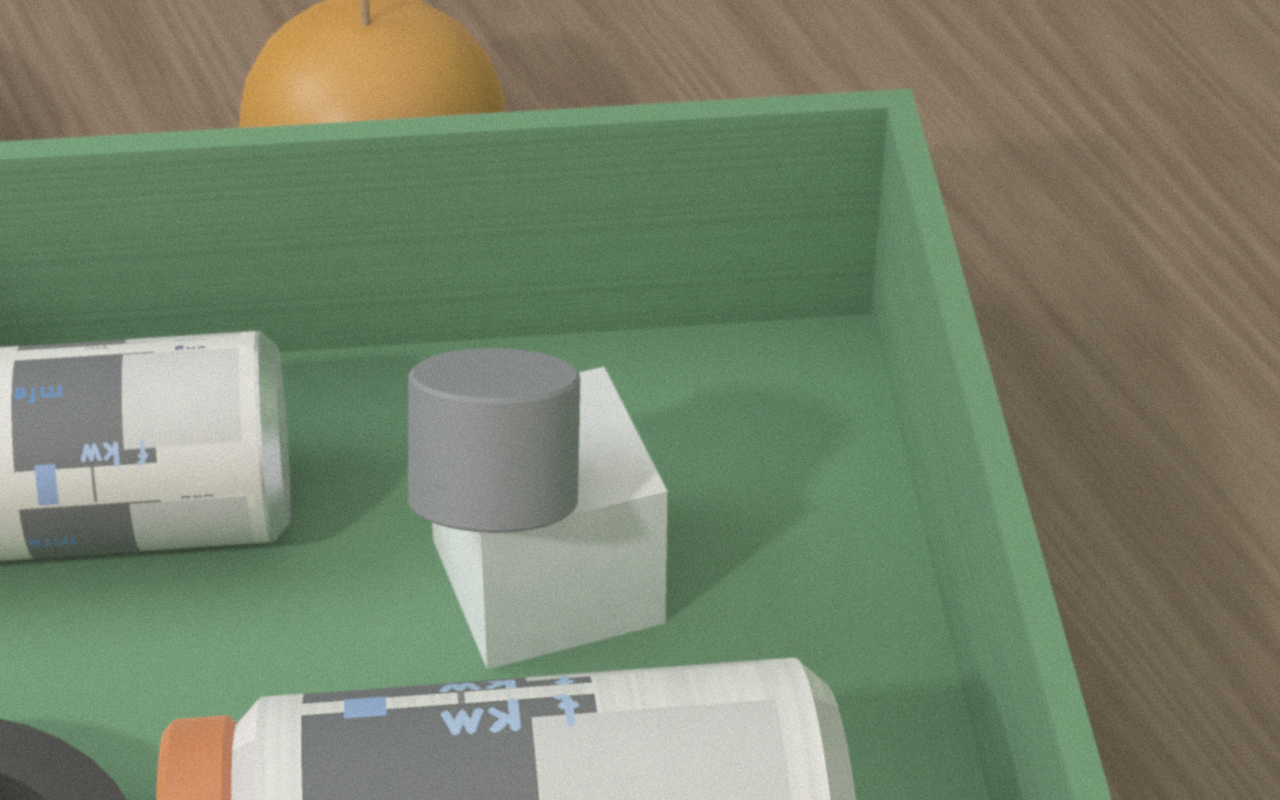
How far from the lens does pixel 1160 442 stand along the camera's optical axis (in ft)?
2.507

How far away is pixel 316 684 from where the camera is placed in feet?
2.286

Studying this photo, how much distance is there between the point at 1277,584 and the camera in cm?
72.6

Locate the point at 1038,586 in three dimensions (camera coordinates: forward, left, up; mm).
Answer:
(623, -87, -41)

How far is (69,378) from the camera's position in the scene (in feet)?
2.291

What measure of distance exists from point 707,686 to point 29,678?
7.69 inches

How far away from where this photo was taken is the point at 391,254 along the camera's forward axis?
0.765m

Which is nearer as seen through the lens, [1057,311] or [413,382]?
[413,382]

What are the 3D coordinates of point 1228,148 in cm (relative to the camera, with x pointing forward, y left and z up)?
(85.7, -17.6, 7.5)

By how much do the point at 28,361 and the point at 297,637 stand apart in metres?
0.095

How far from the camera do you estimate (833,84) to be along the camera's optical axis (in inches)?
34.62

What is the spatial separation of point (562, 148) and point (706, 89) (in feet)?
0.460

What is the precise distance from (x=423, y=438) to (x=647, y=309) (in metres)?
0.152

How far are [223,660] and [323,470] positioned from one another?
0.227 ft

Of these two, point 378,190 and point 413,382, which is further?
point 378,190

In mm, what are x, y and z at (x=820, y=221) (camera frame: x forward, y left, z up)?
(772, -49, 48)

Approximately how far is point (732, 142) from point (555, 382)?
4.98 inches

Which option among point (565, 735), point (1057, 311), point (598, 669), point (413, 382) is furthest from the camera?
point (1057, 311)

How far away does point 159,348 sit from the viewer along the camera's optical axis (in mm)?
708

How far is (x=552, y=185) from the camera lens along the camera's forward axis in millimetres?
754

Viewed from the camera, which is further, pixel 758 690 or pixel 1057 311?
pixel 1057 311

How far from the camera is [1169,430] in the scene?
768mm

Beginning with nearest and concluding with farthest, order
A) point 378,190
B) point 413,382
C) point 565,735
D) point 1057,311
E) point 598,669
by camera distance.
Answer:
point 565,735, point 413,382, point 598,669, point 378,190, point 1057,311
